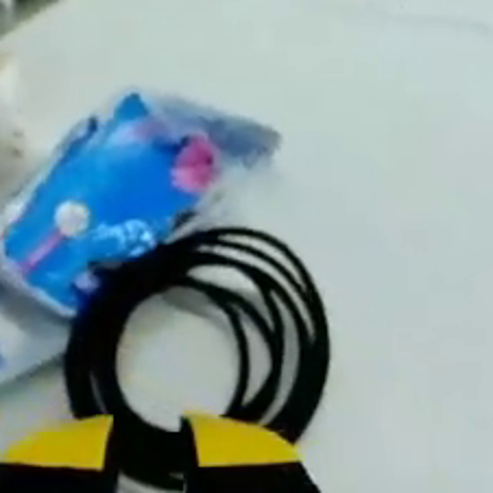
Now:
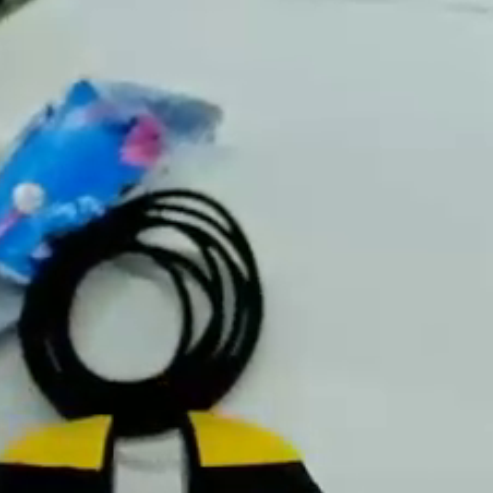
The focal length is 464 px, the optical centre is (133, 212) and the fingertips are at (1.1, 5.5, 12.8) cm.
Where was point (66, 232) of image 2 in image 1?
[115, 261]
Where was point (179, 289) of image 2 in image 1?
[236, 330]
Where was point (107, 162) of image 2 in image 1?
[158, 185]
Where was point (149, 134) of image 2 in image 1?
[202, 156]
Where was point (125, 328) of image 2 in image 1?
[174, 368]
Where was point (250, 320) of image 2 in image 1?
[314, 376]
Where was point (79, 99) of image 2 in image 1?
[127, 113]
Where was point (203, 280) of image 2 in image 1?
[264, 326]
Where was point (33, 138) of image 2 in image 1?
[75, 152]
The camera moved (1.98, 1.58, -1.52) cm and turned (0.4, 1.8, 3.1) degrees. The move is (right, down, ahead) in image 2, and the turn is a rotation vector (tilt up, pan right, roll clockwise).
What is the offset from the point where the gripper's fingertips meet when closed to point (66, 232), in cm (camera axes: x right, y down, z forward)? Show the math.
In image 1: (115, 261)
Lens distortion: small
Corrected for the turn = (115, 261) rotated by (-0.4, -1.8, -3.1) degrees = (103, 266)
Shift in x = 103 - 66 = 37 px
Pixels from centre = 103 - 133 = -30 px
Depth = (focal length * move right - pixels from centre * move ahead) / shift = (464 * 1.98 - (-30) * (-1.52)) / 37 = (918.72 - 45.6) / 37 = 873.12 / 37 = 23.6 cm
Right of the camera = (x - centre x) * depth / focal length = (66 - 133) * 23.6 / 464 = -3.4 cm
Down from the camera = (y - centre y) * depth / focal length = (232 - 212) * 23.6 / 464 = 1.0 cm
Offset = (right, down, depth) - fingertips = (-3.4, 1.0, 23.6) - (1.1, 5.5, 12.8) = (-4.5, -4.5, 10.8) cm
Would closing now pinch that exact spot? no
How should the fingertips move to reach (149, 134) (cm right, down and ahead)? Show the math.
In image 1: (202, 156)
Lens distortion: small
Corrected for the turn = (202, 156) rotated by (-0.4, -1.8, -3.1) degrees = (184, 156)
Shift in x = 184 - 149 = 35 px
Pixels from centre = 184 - 133 = 51 px
Depth = (focal length * move right - pixels from centre * move ahead) / shift = (464 * 1.98 - 51 * (-1.52)) / 35 = (918.72 - (-77.52)) / 35 = 996.24 / 35 = 28.5 cm
Right of the camera = (x - centre x) * depth / focal length = (149 - 133) * 28.5 / 464 = 1.0 cm
Down from the camera = (y - centre y) * depth / focal length = (134 - 212) * 28.5 / 464 = -4.8 cm
Offset = (right, down, depth) - fingertips = (1.0, -4.8, 28.5) - (1.1, 5.5, 12.8) = (-0.1, -10.3, 15.7) cm
Would closing now pinch that exact spot? no
